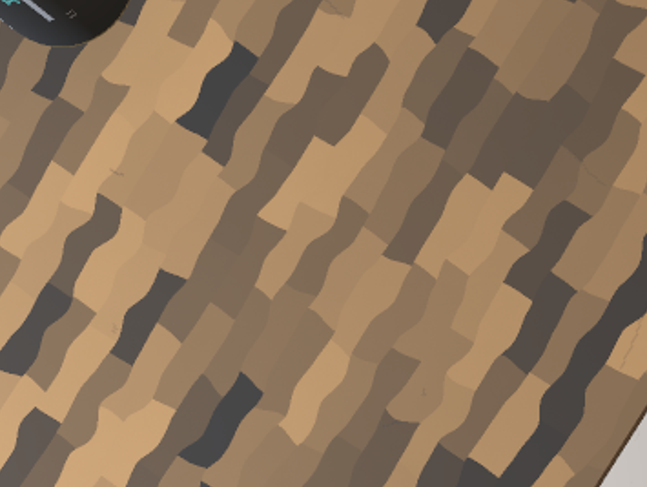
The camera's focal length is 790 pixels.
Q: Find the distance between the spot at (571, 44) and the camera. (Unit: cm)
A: 27.5cm.
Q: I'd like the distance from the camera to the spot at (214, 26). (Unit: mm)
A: Approximately 297mm.
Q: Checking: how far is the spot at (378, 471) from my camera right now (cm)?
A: Roughly 26.9cm from the viewpoint.
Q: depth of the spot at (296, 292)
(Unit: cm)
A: 28.1cm or so.
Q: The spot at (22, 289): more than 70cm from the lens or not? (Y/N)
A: N
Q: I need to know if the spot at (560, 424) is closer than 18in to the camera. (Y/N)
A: Y
